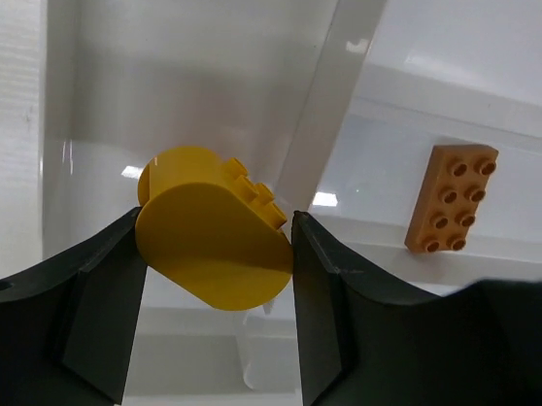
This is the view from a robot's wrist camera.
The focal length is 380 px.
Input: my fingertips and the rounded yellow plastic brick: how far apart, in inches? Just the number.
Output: 1.1
